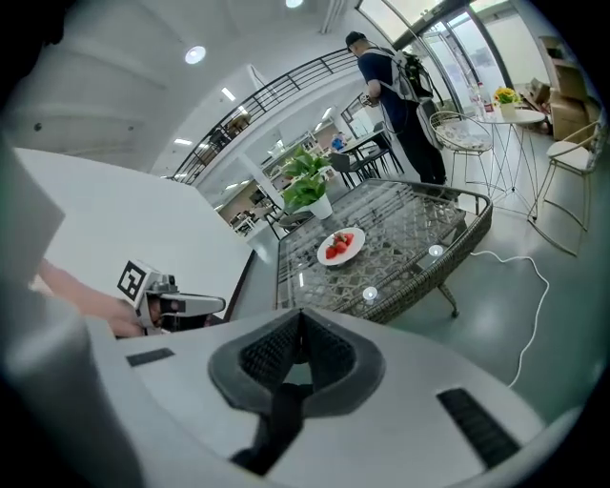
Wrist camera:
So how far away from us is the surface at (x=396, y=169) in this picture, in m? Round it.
~2.0 meters
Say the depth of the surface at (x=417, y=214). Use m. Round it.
~0.3 meters
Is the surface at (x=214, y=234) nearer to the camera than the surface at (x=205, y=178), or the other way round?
the surface at (x=214, y=234)
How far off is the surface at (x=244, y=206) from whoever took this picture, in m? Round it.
~4.8 meters
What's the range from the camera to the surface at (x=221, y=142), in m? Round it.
~3.7 meters
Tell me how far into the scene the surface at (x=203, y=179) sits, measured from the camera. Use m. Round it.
~4.0 meters
